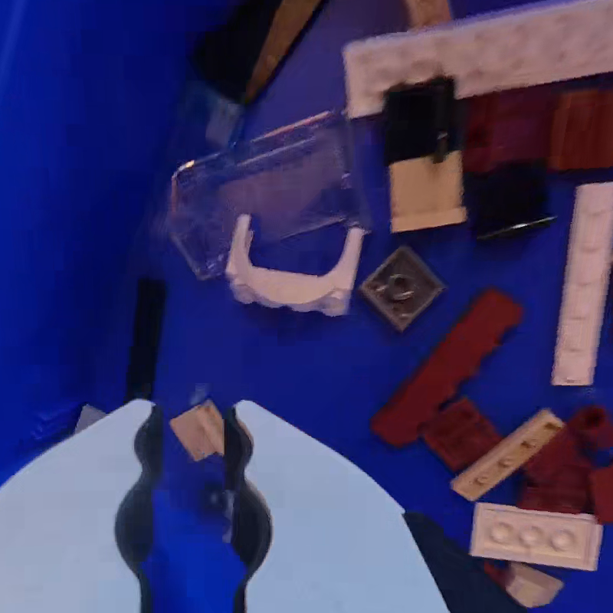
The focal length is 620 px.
nearer to lens (the point at 612,222 / the point at 143,405): point at 143,405
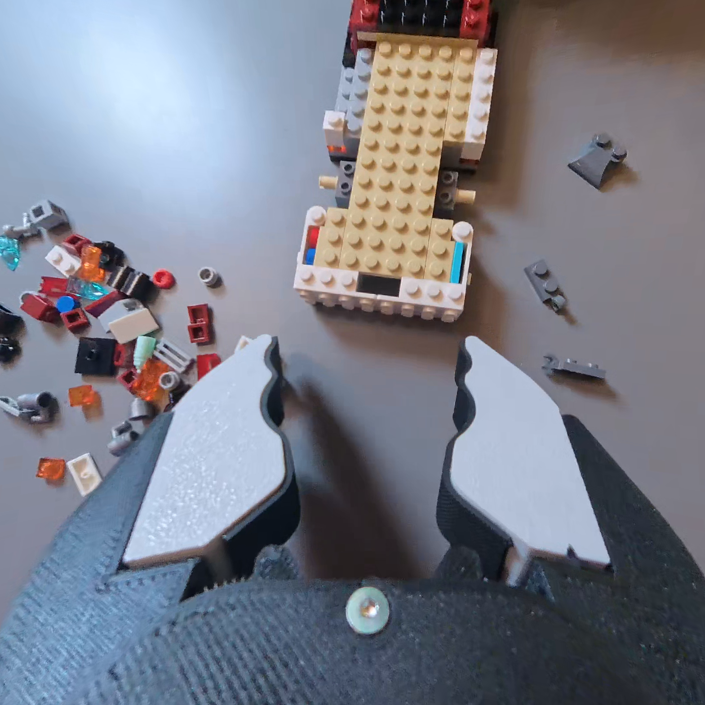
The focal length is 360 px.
nearer to lens (the grey table at pixel 126,72 / the long brick-built vehicle at pixel 405,156): long brick-built vehicle
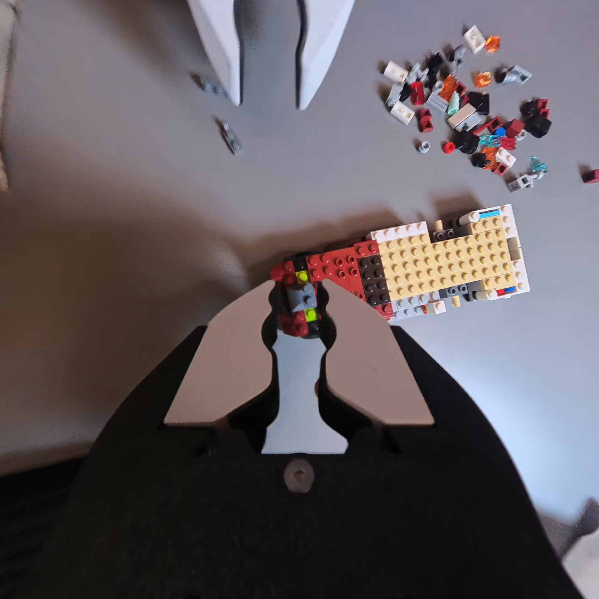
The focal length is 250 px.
nearer to lens (the grey sloped brick at pixel 301,296 / the point at 433,383): point at 433,383
